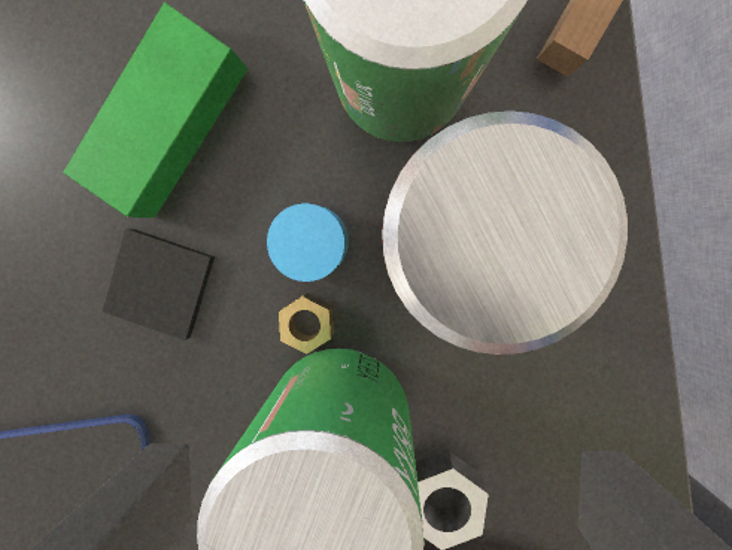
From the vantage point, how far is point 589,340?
0.822 ft

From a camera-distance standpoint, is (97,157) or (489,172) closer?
(489,172)

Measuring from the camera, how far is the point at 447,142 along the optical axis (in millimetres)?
125

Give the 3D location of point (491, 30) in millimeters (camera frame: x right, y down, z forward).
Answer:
(32, -63, 123)

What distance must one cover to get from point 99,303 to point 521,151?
234mm

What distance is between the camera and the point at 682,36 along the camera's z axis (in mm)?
682

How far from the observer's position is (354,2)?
0.399 ft

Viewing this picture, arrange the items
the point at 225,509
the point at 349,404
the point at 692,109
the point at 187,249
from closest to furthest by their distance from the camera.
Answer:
the point at 225,509 < the point at 349,404 < the point at 187,249 < the point at 692,109

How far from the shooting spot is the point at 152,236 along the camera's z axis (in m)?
0.252

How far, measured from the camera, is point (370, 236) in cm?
25.0

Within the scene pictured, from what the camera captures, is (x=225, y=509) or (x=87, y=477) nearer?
(x=225, y=509)

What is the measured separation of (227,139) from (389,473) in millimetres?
182

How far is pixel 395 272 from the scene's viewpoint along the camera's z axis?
0.428 ft

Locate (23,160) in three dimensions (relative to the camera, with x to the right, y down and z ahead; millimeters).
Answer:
(-181, -60, 253)

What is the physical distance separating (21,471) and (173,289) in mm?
135

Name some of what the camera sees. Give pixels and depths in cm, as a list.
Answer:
- tile (158, 283): 25.0 cm
- block (157, 115): 22.0 cm
- nut (295, 334): 24.8 cm
- cylinder (307, 242): 22.7 cm
- can (504, 233): 12.6 cm

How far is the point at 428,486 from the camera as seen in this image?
0.791 feet

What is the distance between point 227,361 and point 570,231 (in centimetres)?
19.5
